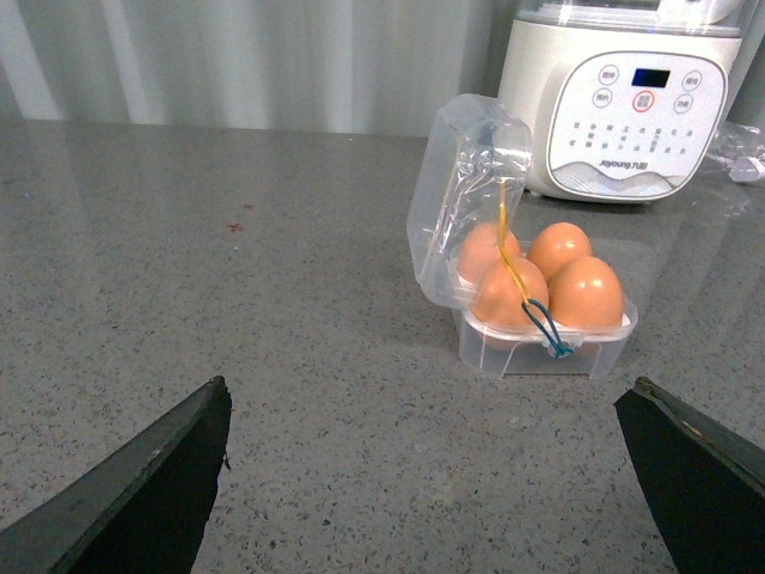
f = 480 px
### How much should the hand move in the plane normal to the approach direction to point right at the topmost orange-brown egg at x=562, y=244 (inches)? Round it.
right 4 in and down 2 in

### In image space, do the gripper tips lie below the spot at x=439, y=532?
no

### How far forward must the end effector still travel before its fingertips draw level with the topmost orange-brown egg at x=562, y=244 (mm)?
190 mm

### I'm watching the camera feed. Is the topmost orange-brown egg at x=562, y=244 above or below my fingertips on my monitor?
above

